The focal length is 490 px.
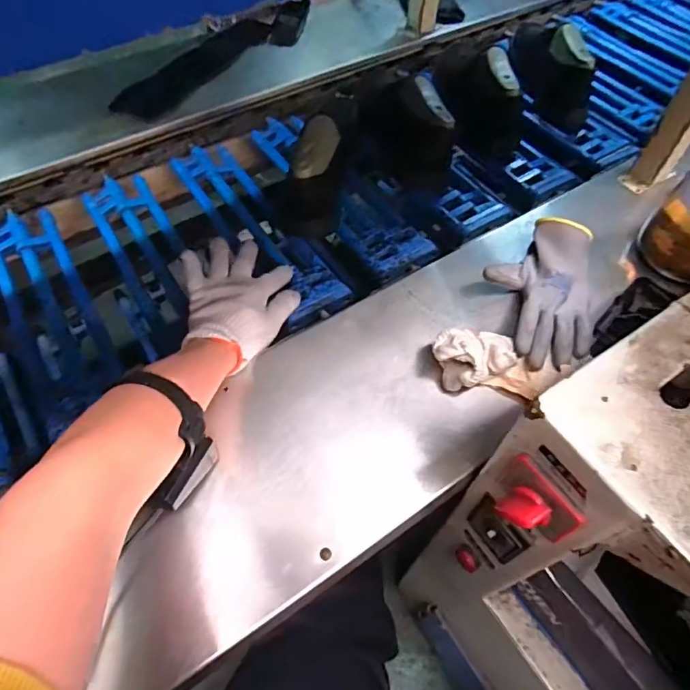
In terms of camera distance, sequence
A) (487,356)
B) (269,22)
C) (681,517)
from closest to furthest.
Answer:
(681,517)
(487,356)
(269,22)

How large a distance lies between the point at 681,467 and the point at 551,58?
76.2cm

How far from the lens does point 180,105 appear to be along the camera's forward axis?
81.0 cm

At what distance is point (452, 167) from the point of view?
749 mm

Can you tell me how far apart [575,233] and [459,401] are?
0.27 meters

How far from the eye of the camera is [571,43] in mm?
792

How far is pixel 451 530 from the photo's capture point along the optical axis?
58.2cm

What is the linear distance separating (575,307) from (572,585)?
1.011 feet

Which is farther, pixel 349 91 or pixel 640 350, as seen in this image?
pixel 349 91

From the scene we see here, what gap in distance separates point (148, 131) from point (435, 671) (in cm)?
112.2

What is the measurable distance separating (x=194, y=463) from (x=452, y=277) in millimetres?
370

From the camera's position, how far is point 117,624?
41.5cm

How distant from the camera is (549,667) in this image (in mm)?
568

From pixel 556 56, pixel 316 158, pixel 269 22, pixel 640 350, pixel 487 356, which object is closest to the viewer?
pixel 640 350

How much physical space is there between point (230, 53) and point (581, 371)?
842 mm

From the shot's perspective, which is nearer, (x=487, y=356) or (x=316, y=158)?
(x=487, y=356)

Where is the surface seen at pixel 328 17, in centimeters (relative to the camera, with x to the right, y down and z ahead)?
(-3.2, -65.8, 97.8)

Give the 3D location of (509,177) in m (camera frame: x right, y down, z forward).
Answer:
(0.254, -0.258, 0.750)

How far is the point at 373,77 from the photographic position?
0.88 meters

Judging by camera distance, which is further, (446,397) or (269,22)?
(269,22)

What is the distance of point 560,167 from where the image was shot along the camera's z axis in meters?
0.77

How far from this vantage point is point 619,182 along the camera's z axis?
2.346 ft

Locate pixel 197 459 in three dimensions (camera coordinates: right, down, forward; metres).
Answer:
(-0.128, 0.100, 0.422)
